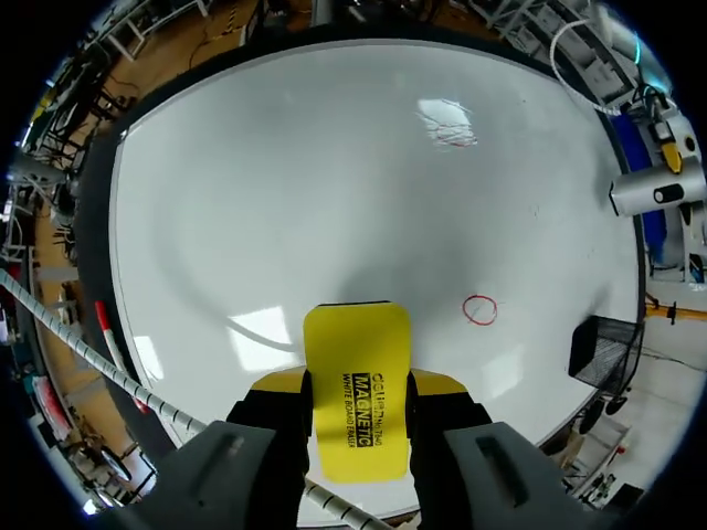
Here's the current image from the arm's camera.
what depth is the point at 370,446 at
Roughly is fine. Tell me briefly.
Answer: Close to 3 in.
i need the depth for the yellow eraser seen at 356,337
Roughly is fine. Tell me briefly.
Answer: 4 in, roughly.
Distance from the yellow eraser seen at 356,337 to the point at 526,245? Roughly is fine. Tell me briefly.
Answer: Roughly 8 in in a straight line.
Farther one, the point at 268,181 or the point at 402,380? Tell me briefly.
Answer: the point at 268,181
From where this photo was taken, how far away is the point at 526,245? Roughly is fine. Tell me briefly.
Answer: It's 7 in away.
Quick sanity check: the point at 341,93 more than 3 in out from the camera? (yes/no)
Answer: Yes
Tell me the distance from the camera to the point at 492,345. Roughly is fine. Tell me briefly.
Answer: The camera is 7 in from the point at 492,345.
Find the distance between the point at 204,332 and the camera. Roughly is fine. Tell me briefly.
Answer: Roughly 6 in from the viewpoint.
